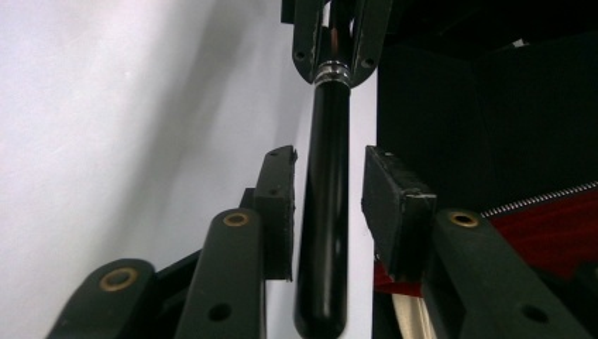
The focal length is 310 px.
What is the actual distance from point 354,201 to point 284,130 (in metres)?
0.061

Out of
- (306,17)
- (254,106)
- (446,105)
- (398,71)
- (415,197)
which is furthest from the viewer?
(398,71)

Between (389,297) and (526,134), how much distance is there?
0.461 feet

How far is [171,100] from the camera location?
134mm

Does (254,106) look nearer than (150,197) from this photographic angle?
No

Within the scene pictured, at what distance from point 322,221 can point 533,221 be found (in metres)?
0.170

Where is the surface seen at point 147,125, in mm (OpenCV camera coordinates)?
(-63, -18, 126)

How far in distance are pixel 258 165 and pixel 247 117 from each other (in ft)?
0.083

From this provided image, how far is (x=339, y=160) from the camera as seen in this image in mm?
82

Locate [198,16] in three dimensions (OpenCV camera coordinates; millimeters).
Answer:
(-51, -77, 153)

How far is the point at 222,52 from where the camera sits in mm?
156

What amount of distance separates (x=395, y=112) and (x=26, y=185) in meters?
0.218

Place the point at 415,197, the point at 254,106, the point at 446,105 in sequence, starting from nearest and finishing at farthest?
the point at 415,197, the point at 254,106, the point at 446,105

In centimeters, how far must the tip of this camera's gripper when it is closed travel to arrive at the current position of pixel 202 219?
5.8

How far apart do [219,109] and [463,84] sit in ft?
0.629

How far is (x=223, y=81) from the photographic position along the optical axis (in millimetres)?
152

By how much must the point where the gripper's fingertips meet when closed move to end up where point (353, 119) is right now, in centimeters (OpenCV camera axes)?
(2.6, -3.5, 9.1)

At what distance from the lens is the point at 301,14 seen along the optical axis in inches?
3.79

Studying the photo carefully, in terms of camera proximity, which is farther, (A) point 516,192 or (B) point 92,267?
(A) point 516,192

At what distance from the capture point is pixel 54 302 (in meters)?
0.096

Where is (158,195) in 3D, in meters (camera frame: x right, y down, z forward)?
(-0.056, 0.010, 0.122)

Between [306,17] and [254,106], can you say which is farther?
[254,106]

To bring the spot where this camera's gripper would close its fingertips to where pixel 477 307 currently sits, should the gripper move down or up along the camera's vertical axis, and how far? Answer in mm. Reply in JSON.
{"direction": "down", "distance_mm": 20}

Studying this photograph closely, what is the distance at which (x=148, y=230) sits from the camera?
11.7cm

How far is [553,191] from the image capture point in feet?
0.589

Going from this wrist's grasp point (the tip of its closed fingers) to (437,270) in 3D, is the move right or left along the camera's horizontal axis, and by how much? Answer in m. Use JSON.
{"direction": "right", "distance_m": 0.020}

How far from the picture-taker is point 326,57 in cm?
10.4
